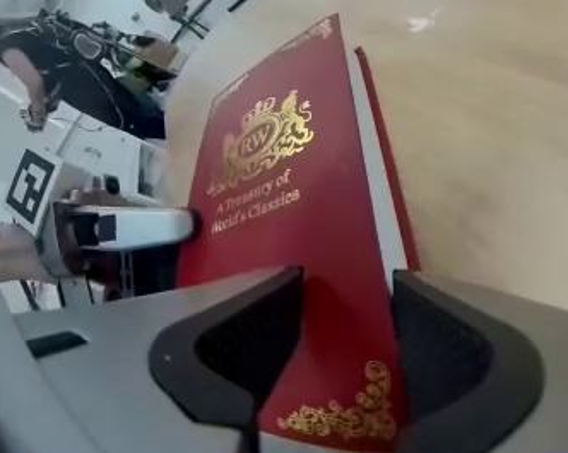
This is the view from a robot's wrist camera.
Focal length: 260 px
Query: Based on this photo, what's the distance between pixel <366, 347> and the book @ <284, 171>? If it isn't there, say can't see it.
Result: Somewhere around 0.10 meters.
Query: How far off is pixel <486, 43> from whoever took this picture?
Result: The camera is 0.12 meters from pixel <486, 43>.
